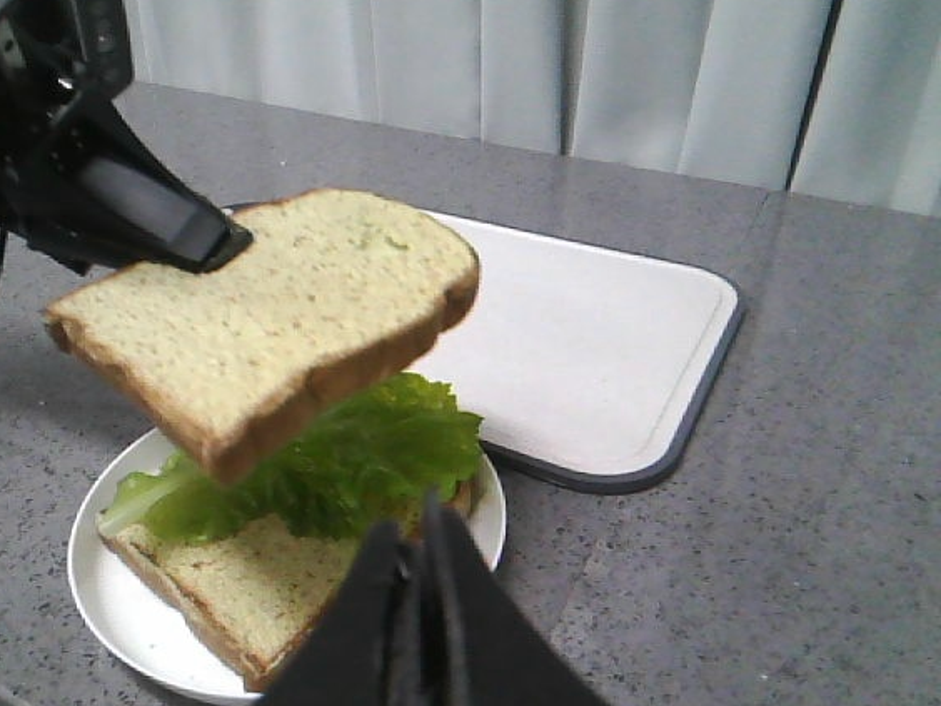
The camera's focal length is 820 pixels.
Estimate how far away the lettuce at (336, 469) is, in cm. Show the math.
True size ~ 14.6 cm
Endpoints: (154, 532), (479, 420)
Size in pixels = sqrt((479 - 154)**2 + (532 - 420)**2) = 344 px
Depth = focal length * true size / size in pixels = 820 * 14.6 / 344 = 34.8 cm
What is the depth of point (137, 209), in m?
0.31
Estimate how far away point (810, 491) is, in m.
0.39
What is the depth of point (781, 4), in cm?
62.2
